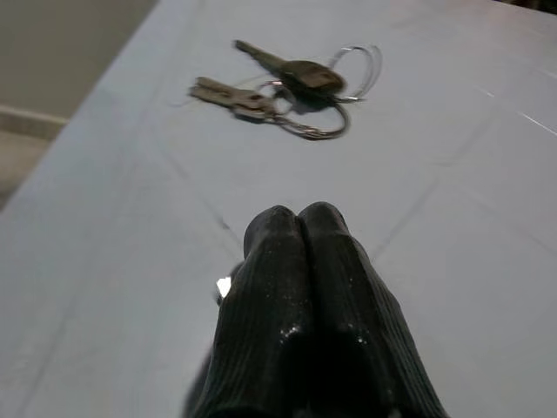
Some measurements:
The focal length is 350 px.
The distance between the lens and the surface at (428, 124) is 0.19 m.
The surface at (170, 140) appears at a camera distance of 0.14 m.
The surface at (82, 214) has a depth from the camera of 0.11 m.
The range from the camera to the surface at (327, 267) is 0.07 m.
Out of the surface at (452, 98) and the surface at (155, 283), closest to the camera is the surface at (155, 283).
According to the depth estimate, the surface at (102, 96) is 0.15 m from the camera.
